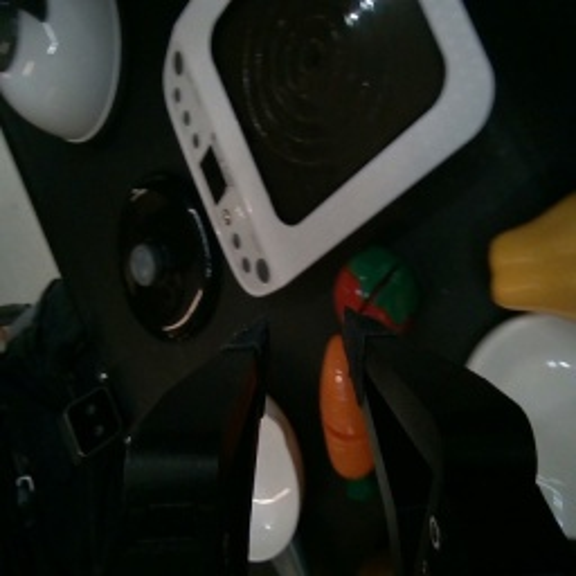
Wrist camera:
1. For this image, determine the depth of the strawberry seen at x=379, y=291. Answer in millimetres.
205 millimetres, roughly.
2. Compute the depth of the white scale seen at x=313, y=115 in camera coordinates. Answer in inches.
Roughly 8.5 inches.
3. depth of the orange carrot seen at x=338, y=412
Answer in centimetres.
That's 22.8 centimetres.
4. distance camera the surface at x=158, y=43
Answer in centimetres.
Looks like 30.8 centimetres.
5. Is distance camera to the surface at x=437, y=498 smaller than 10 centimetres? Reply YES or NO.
YES
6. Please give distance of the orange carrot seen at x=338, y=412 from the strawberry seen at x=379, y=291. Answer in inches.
About 2.6 inches.
